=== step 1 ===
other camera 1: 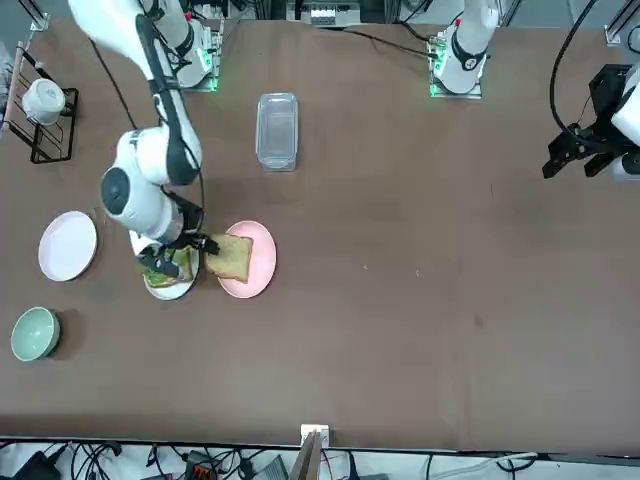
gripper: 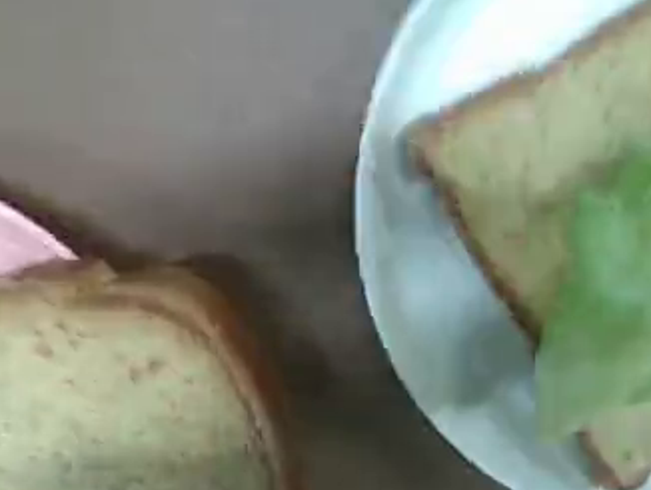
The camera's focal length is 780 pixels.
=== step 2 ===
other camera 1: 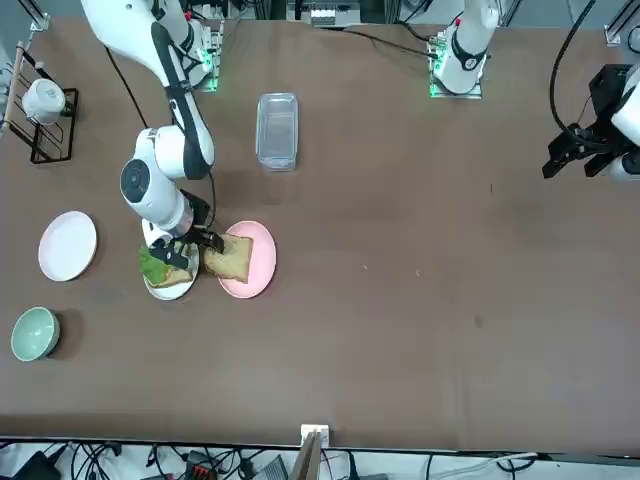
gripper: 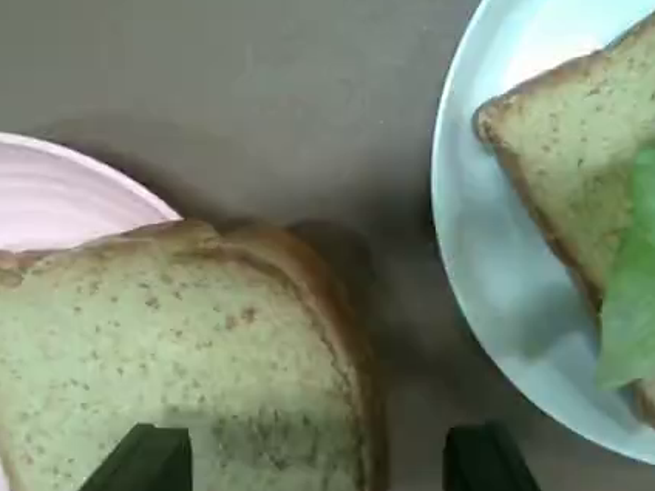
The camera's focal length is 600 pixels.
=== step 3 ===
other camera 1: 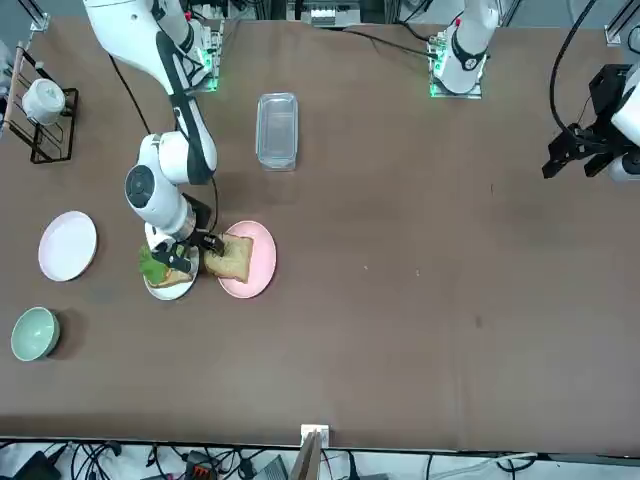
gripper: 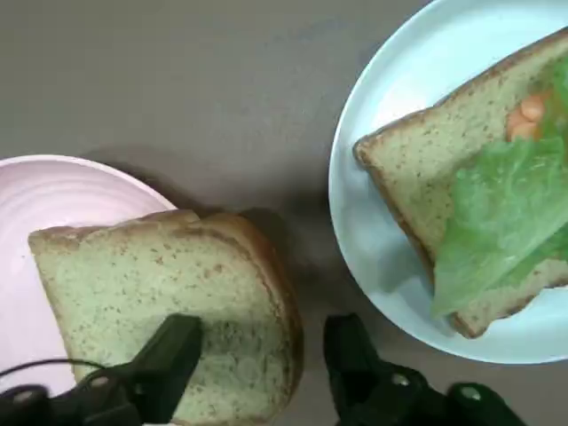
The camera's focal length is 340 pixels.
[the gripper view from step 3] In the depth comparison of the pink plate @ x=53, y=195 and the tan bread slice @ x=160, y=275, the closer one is the tan bread slice.
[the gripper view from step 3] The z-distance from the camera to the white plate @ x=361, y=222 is 176 mm.
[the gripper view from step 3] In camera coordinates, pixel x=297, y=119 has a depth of 184 mm.
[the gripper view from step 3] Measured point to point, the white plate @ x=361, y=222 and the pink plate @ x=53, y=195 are 169 mm apart.
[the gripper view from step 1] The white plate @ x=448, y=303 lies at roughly 218 mm from the camera.
